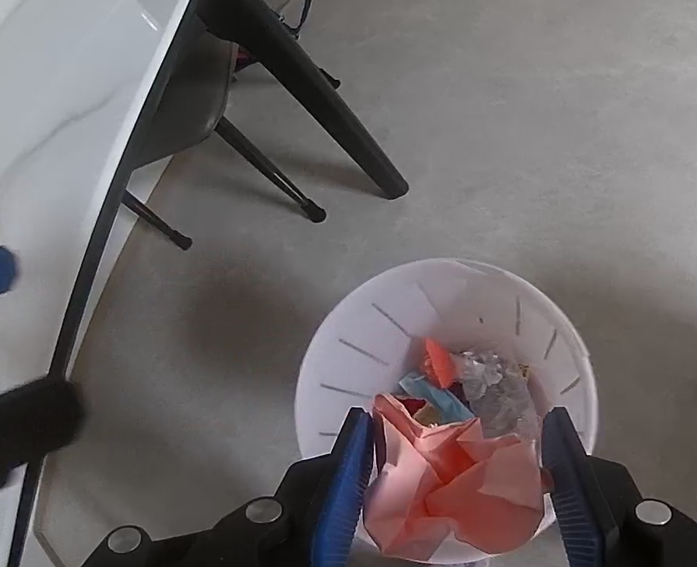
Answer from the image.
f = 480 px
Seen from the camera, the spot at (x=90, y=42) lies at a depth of 15.1 inches.
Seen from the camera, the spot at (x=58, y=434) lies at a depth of 3.7 inches.
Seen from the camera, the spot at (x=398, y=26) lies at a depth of 49.5 inches.
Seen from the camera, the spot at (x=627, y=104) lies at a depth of 35.4 inches.
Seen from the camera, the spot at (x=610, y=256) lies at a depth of 32.2 inches.
